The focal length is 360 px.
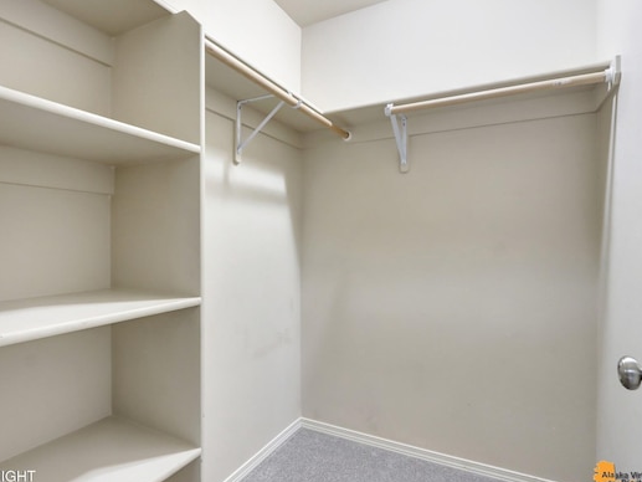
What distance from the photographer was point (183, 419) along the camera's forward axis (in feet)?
3.38

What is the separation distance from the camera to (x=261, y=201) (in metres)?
1.94

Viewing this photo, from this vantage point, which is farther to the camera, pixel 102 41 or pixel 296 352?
pixel 296 352

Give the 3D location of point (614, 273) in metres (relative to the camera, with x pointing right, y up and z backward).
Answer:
(1.09, -0.12, -1.44)

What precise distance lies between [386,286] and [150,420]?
1.39m

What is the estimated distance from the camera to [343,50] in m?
2.20

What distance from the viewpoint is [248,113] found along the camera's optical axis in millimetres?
1806

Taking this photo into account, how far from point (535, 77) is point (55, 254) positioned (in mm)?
1843

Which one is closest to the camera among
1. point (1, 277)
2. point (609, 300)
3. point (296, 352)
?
point (1, 277)

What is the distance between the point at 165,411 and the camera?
1.06 m

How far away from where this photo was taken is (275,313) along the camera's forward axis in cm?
208

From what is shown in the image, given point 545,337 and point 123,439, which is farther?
point 545,337

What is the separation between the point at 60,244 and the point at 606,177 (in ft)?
6.60

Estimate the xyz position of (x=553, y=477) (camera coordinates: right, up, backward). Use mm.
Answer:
(1086, -1113, -1811)

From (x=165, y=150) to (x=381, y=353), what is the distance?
1.64 m

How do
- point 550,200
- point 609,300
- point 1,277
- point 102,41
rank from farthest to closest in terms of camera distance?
point 550,200 > point 609,300 > point 102,41 > point 1,277

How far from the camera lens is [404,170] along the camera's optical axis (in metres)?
2.05

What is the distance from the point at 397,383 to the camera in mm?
2088

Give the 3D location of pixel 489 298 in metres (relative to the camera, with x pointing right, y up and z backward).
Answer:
(0.85, -0.29, -1.91)

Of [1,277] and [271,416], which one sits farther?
[271,416]

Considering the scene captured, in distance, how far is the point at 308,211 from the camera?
7.56ft

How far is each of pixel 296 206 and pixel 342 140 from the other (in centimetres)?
49

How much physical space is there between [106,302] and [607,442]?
6.21 feet
